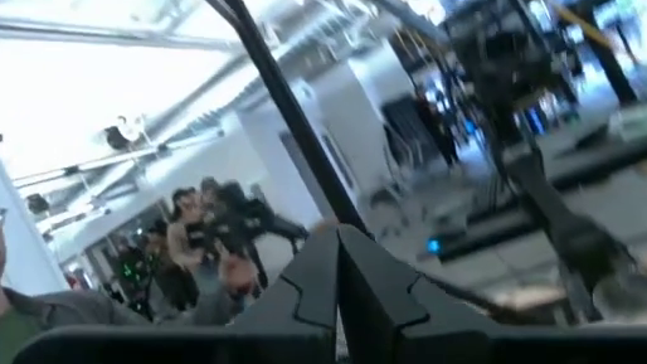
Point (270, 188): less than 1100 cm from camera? Yes
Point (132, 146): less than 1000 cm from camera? Yes
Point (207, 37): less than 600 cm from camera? Yes
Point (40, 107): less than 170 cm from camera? No
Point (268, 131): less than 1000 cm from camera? Yes
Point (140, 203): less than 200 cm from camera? No
